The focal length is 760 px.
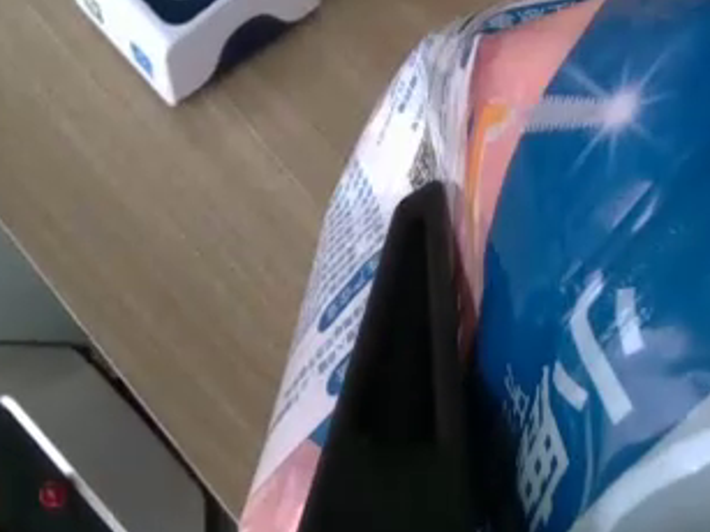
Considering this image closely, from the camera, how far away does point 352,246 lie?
14.6 centimetres

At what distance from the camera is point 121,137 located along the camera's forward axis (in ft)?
1.391

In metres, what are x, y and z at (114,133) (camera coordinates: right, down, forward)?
(-0.131, -0.073, 0.425)

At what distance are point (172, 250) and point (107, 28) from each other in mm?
132

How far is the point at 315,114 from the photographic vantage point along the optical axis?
1.430ft

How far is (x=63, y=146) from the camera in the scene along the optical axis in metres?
0.421

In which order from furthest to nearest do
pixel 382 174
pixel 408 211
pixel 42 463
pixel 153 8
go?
1. pixel 42 463
2. pixel 153 8
3. pixel 382 174
4. pixel 408 211

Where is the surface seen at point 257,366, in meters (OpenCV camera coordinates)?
(-0.048, 0.051, 0.388)

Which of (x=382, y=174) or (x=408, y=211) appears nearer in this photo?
(x=408, y=211)

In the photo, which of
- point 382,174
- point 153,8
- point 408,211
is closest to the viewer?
point 408,211

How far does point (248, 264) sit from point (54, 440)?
2.049ft

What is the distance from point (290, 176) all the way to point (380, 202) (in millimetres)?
286

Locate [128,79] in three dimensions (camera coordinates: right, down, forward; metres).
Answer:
(-0.126, -0.105, 0.435)

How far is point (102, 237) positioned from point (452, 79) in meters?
0.331

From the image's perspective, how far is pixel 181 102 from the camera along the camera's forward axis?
433 mm

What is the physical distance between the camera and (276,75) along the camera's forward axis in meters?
0.443

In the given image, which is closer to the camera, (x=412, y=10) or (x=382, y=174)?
(x=382, y=174)

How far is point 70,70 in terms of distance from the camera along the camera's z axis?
0.435 metres

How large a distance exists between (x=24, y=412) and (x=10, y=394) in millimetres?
30

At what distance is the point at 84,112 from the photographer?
42.7cm

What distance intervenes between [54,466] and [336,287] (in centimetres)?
87.2

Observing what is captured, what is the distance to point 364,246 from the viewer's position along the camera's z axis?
0.463ft
